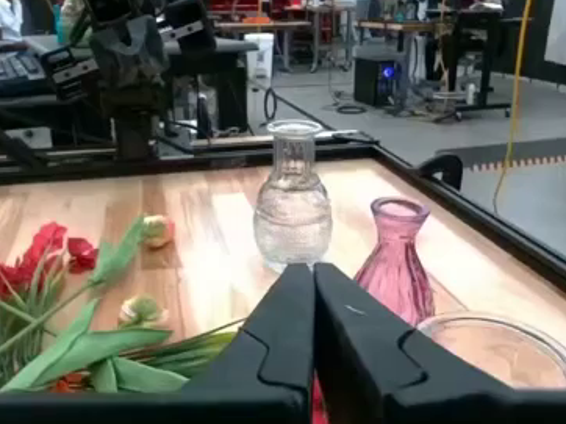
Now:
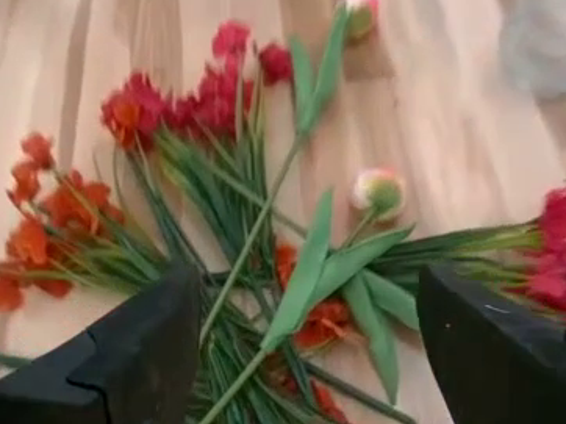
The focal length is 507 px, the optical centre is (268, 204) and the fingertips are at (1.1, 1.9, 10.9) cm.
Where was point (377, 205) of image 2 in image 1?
[140, 315]
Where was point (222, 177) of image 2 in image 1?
[4, 306]
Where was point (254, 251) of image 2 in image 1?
[11, 349]
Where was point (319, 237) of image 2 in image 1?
[77, 327]
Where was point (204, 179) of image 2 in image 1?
out of view
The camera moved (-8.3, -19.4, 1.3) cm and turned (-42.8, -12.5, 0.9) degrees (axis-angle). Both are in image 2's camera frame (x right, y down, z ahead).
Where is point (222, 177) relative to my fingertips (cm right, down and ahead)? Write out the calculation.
Same point in image 1: (4, 306)
Lens distortion: small
With the camera's turn undone = (4, 306) rotated by (42.8, 12.5, -0.9) degrees = (109, -94)
Disparity in y = -94 - 177 = -271 px
Pixels from centre = -94 - 204 = -298 px
Depth = (focal length * move down - pixels from centre * move ahead) / disparity = (507 * (-19.4) - (-298) * 1.3) / (-271) = (-9835.8 - (-387.4)) / (-271) = -9448.4 / (-271) = 34.9 cm
Right of the camera = (x - centre x) * depth / focal length = (222 - 268) * 34.9 / 507 = -3.2 cm
Down from the camera = (y - centre y) * depth / focal length = (177 - 204) * 34.9 / 507 = -1.9 cm
Offset = (right, down, depth) - fingertips = (-3.2, -1.9, 34.9) - (1.1, 1.9, 10.9) = (-4.3, -3.8, 24.0) cm
If I closed now, would that point be between the fingertips? no
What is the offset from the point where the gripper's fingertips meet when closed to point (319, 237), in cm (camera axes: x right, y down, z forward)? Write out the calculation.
Same point in image 1: (77, 327)
Lens distortion: small
With the camera's turn undone = (77, 327) rotated by (42.8, 12.5, -0.9) degrees = (186, -74)
Disparity in y = -74 - 237 = -311 px
Pixels from centre = -74 - 204 = -278 px
Depth = (focal length * move down - pixels from centre * move ahead) / disparity = (507 * (-19.4) - (-278) * 1.3) / (-311) = (-9835.8 - (-361.4)) / (-311) = -9474.4 / (-311) = 30.5 cm
Right of the camera = (x - centre x) * depth / focal length = (319 - 268) * 30.5 / 507 = 3.1 cm
Down from the camera = (y - centre y) * depth / focal length = (237 - 204) * 30.5 / 507 = 2.0 cm
Offset = (right, down, depth) - fingertips = (3.1, 2.0, 30.5) - (1.1, 1.9, 10.9) = (2.0, 0.1, 19.6) cm
If I closed now, would that point be between the fingertips? no
